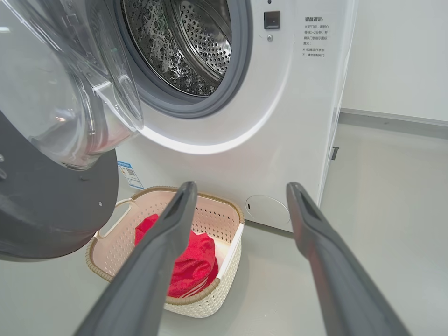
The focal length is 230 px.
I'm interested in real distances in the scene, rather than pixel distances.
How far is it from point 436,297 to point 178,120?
61.0cm

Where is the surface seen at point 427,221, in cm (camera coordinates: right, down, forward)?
(49.4, 13.1, 53.2)

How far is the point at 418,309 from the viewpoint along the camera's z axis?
396 millimetres

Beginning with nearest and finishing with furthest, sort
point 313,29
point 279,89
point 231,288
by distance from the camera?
point 313,29 < point 279,89 < point 231,288

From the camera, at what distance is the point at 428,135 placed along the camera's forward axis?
2.555ft

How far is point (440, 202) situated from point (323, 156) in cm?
46.8

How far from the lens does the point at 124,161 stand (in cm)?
64.4

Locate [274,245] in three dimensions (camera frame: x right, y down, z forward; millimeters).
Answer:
(119, 182, 538)

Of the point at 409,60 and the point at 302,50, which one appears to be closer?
the point at 302,50

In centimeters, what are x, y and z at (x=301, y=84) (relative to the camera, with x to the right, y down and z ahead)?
(10.5, -11.3, 30.8)

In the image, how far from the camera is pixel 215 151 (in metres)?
0.460

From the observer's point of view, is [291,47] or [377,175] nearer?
[291,47]

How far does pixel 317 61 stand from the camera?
0.922ft

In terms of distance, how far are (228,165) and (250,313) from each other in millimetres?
290

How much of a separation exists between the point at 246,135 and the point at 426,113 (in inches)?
28.79

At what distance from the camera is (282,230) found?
56.3 centimetres

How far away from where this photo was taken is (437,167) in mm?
664

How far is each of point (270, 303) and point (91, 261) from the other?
1.115 ft

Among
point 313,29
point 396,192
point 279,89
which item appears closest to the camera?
point 313,29

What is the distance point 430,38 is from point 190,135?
734 millimetres

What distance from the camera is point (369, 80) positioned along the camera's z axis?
2.477 ft

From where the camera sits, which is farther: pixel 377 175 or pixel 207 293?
pixel 377 175

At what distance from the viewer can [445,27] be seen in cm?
57.7
